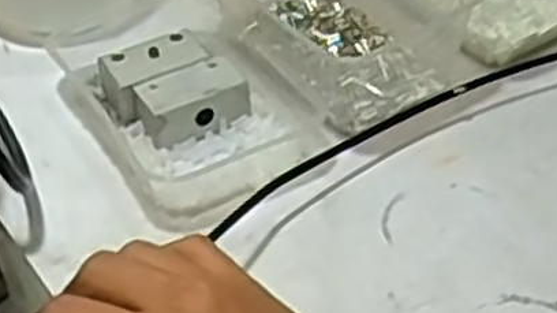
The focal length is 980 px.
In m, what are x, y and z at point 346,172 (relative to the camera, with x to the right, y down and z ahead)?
(0.040, 0.009, 0.577)

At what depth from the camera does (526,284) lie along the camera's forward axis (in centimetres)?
50.4

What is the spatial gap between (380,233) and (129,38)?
9.83 inches

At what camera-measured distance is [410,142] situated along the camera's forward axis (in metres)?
0.599

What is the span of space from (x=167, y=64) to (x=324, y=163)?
0.115m

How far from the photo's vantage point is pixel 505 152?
581mm

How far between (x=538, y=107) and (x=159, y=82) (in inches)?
9.35

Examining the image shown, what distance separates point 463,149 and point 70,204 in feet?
0.762

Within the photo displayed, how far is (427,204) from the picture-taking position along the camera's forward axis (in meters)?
0.554

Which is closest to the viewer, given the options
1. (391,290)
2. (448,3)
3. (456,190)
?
(391,290)

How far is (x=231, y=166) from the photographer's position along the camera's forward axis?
575 millimetres

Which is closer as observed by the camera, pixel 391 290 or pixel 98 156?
pixel 391 290

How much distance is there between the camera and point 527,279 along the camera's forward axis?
50.7 centimetres

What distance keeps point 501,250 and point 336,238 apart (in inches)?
3.46

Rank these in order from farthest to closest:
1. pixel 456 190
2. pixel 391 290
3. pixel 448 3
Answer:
1. pixel 448 3
2. pixel 456 190
3. pixel 391 290

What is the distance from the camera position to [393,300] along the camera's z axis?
502 millimetres

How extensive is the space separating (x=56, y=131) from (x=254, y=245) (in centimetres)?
15.8

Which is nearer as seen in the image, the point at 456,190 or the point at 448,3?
the point at 456,190

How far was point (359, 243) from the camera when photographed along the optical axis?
532 mm

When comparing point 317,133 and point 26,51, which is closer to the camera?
point 317,133

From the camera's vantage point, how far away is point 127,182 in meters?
0.577

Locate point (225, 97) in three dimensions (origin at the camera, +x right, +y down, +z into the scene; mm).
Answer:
(-31, -35, 591)

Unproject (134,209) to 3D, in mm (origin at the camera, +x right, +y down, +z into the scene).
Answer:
(-81, 30, 560)
